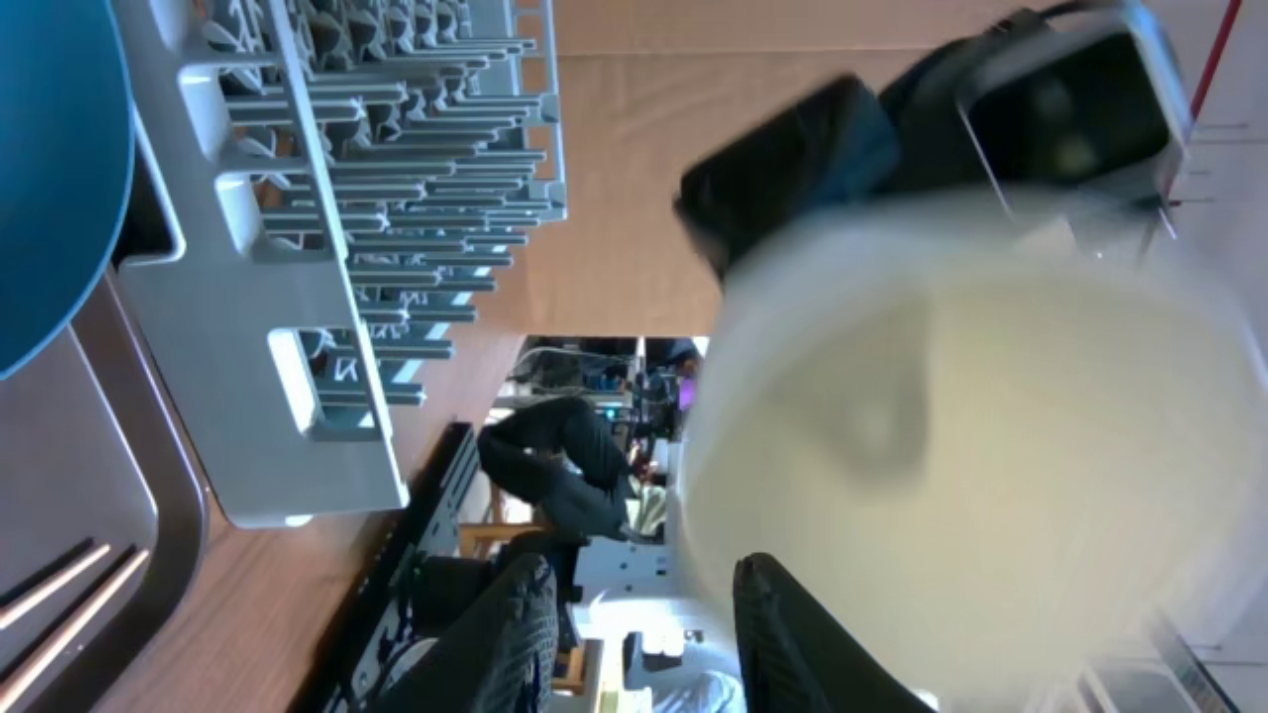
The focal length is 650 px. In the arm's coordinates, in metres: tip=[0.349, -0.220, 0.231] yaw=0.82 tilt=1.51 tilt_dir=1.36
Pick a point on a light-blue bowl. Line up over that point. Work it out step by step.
Light-blue bowl: at (64, 72)
Going straight down, the gripper lands: left of the image
Error right in the image ~ 0.097 m
Error up in the image ~ 0.137 m
Image right, in the arm's axes = (cos(yaw), sin(yaw)) = (cos(0.82), sin(0.82)) = (0.682, 0.731)
Image up, in the arm's axes = (-sin(yaw), cos(yaw)) = (-0.731, 0.682)
Move = error right * image right + error up * image up = 0.097 * (0.682, 0.731) + 0.137 * (-0.731, 0.682) = (-0.034, 0.164) m
Goal = tip + move = (0.349, -0.220) + (-0.034, 0.164) = (0.315, -0.056) m
Length of the move = sqrt((-0.034)**2 + 0.164**2) = 0.167 m
Already lined up (within 0.02 m)? 0.167 >= 0.02, so no
